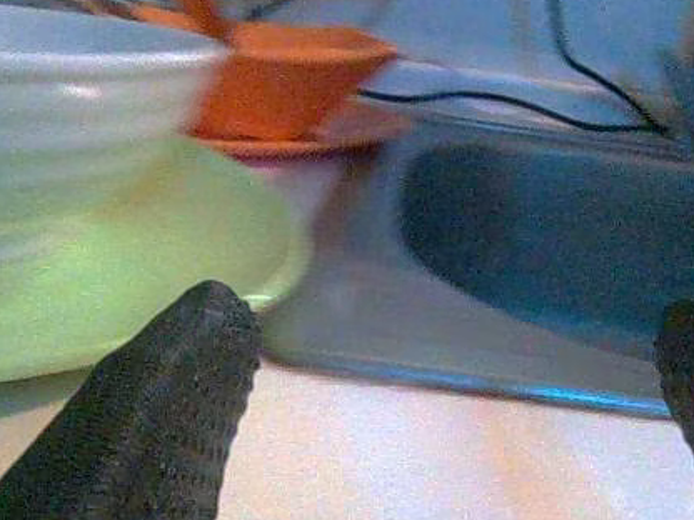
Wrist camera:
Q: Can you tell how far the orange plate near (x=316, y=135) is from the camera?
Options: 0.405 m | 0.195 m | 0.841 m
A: 0.405 m
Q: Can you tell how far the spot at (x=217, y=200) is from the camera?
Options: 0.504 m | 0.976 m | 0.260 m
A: 0.260 m
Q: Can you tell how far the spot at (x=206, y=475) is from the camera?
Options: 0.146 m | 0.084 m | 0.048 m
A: 0.084 m
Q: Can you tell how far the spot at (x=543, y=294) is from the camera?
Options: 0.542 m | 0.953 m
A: 0.542 m
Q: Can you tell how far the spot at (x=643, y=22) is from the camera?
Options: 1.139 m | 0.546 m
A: 0.546 m
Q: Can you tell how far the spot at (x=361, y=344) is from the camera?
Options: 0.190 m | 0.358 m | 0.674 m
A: 0.190 m
